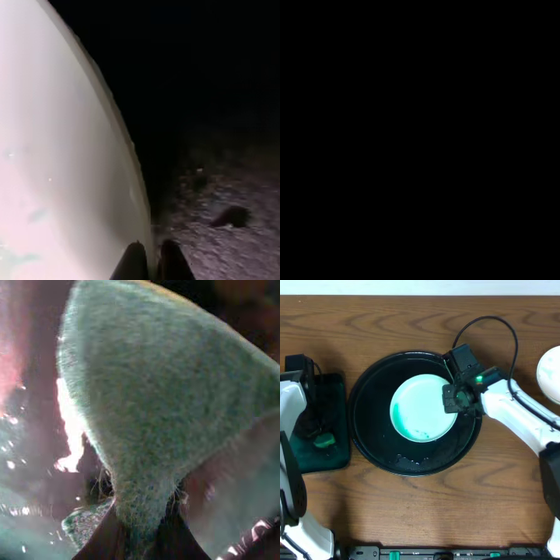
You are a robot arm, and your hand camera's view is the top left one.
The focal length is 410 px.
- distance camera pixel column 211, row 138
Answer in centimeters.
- Depth: 13.8 cm.
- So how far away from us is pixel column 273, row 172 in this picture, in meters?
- Estimated at 0.136 m.
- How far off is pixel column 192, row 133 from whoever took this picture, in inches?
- About 5.5 in from the camera.
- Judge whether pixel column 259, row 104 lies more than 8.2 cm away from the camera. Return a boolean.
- True
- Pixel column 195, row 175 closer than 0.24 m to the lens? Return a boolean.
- True
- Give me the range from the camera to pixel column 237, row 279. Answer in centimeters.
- Roughly 14.4 cm.
